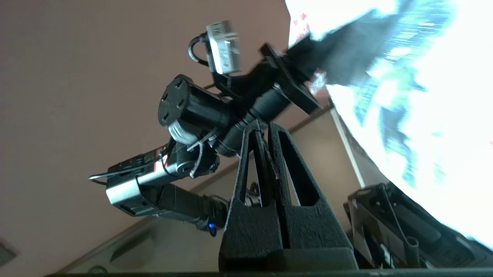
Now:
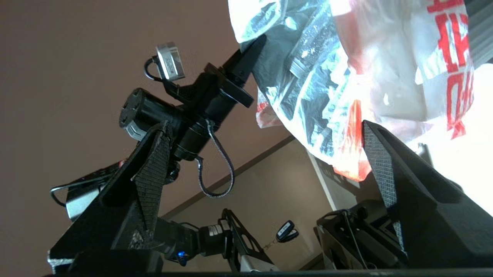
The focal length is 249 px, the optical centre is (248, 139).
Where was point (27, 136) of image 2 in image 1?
[67, 110]
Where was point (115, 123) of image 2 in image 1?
[146, 98]
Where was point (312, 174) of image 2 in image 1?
[342, 151]
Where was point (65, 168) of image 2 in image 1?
[102, 141]
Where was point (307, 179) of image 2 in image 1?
[336, 156]
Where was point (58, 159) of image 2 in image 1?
[95, 132]
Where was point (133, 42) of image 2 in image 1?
[161, 14]
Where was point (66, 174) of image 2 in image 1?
[103, 147]
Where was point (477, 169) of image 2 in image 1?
out of view
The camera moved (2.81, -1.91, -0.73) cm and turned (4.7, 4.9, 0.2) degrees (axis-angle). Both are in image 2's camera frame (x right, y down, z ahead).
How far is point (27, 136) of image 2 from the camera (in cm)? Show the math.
Match in image 1: (67, 110)
Lens distortion: small
Corrected for the turn = (67, 110) rotated by (-4.7, -4.9, -0.2) degrees = (33, 130)
Disparity in x = 33 - 27 = 6 px, too small to triangulate
Depth by eye ~ 71.7 cm
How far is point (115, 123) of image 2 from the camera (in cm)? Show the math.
Match in image 1: (146, 98)
Lens distortion: small
Corrected for the turn = (146, 98) rotated by (-4.7, -4.9, -0.2) degrees = (121, 118)
Disparity in x = 121 - 115 = 6 px, too small to triangulate
Depth by eye ~ 81.8 cm
